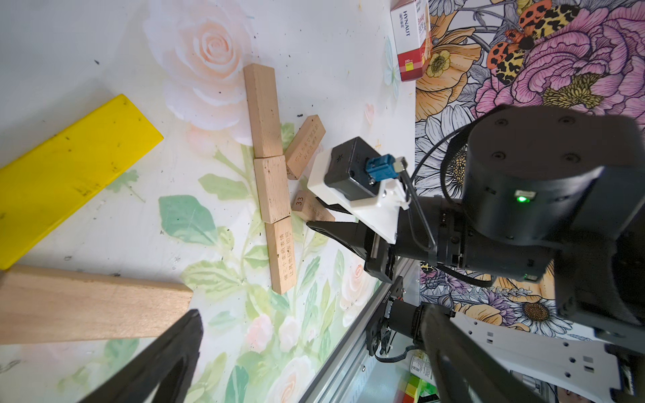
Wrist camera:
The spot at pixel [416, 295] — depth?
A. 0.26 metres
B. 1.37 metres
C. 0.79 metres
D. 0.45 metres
C
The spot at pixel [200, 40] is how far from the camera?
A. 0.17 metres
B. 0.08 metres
A
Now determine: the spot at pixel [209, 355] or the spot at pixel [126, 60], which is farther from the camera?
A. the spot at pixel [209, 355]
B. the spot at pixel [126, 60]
A
